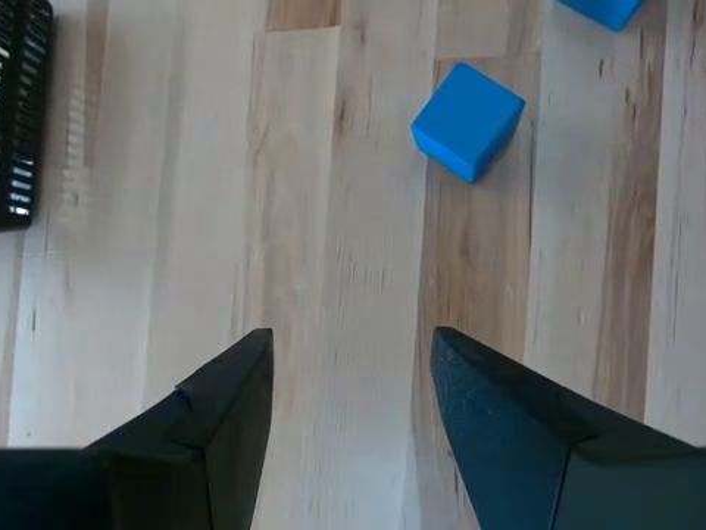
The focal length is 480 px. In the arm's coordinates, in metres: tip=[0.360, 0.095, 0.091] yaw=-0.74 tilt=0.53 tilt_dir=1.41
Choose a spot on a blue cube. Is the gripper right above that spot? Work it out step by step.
Blue cube: at (464, 127)
Where the gripper would land: (413, 332)
Gap right in the picture: about 0.025 m
Gap up in the picture: about 0.077 m
Picture right, in the arm's axes = (cos(yaw), sin(yaw)) = (cos(-0.74), sin(-0.74)) = (0.738, -0.674)
Picture up, in the arm's axes = (-sin(yaw), cos(yaw)) = (0.674, 0.738)
Move = gap right * picture right + gap up * picture up = 0.025 * (0.738, -0.674) + 0.077 * (0.674, 0.738) = (0.070, 0.040) m
Goal = tip + move = (0.360, 0.095) + (0.070, 0.040) = (0.430, 0.135) m
Distance to move = sqrt(0.070^2 + 0.040^2) = 0.081 m
Lined up (within 0.02 m)? 0.081 >= 0.02, so no
